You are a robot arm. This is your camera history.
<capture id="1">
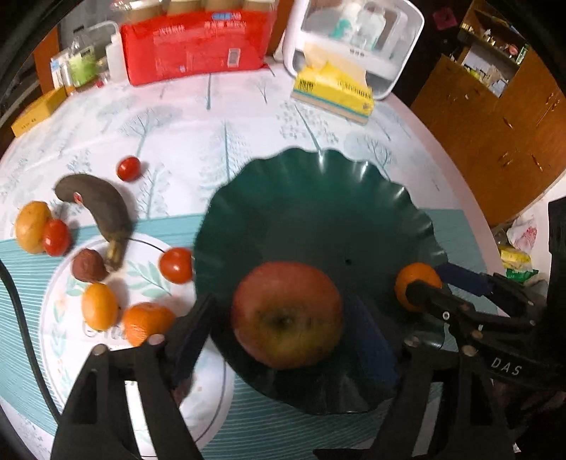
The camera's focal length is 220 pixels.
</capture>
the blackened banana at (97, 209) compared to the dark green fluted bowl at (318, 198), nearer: the blackened banana
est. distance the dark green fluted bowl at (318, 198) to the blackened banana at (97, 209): 21.2 centimetres
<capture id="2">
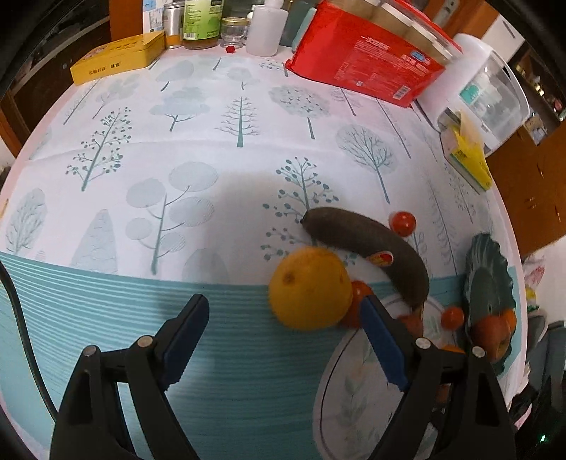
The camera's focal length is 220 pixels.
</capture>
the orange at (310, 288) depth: 11.7 centimetres
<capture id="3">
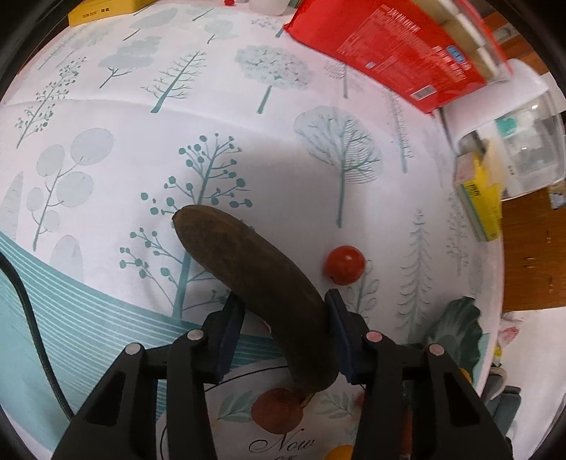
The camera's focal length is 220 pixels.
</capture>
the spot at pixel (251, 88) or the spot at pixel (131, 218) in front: the spot at pixel (131, 218)
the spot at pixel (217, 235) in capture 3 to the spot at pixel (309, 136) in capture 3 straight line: 12.2 centimetres
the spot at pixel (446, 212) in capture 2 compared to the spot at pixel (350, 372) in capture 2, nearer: the spot at pixel (350, 372) in capture 2
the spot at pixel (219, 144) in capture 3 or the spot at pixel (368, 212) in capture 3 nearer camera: the spot at pixel (219, 144) in capture 3
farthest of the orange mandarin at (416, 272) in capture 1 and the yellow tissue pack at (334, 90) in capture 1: the yellow tissue pack
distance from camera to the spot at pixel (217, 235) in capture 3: 10.1 centimetres
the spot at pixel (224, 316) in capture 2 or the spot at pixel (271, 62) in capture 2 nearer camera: the spot at pixel (224, 316) in capture 2
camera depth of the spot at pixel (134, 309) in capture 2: 12.6 centimetres
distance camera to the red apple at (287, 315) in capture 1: 10.4 centimetres
